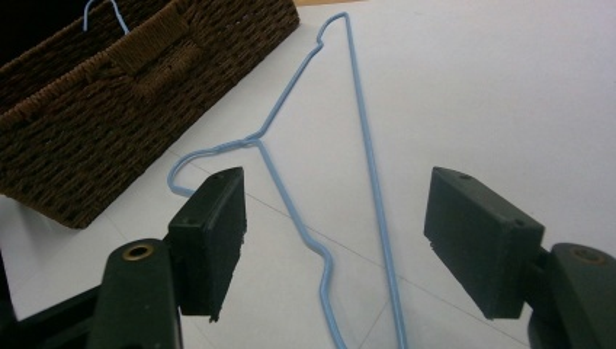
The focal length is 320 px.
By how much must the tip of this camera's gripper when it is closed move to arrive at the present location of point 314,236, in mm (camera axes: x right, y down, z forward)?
(-4, 32, 94)

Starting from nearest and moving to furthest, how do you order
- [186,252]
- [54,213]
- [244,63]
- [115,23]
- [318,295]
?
[186,252]
[318,295]
[54,213]
[244,63]
[115,23]

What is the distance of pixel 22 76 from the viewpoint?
43.7cm

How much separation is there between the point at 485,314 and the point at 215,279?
6.6 centimetres

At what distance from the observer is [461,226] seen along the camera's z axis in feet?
0.280

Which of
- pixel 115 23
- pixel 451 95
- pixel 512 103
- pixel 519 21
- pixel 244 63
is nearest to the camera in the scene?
pixel 512 103

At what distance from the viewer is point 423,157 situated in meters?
0.212

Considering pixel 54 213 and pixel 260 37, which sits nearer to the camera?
pixel 54 213

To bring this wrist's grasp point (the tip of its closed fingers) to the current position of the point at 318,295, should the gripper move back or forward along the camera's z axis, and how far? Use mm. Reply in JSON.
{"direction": "forward", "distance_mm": 67}

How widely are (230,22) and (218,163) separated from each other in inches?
6.94

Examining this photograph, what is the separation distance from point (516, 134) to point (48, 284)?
39.8 cm

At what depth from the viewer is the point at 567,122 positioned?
0.186m

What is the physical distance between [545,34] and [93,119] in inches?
15.47

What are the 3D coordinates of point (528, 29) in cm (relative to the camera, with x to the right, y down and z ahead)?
(17.7, -11.6, 25.0)

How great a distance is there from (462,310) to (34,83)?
0.585 metres

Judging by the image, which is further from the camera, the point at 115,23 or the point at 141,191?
the point at 115,23

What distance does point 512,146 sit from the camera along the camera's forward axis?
191 millimetres

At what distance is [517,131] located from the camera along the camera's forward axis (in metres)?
0.195

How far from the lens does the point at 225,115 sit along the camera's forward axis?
0.353 meters

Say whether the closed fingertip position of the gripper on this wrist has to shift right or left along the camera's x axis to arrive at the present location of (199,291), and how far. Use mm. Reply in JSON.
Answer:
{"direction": "left", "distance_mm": 34}

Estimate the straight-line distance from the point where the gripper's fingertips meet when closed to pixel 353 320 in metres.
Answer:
0.087

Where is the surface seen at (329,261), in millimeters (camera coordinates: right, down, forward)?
(14, 52, 190)

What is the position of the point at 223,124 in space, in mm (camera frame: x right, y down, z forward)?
(-91, -55, 344)

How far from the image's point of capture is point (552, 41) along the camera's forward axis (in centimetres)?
23.2

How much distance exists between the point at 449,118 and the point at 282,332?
17.9cm

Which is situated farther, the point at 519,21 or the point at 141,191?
the point at 141,191

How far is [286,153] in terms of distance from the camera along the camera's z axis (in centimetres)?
27.1
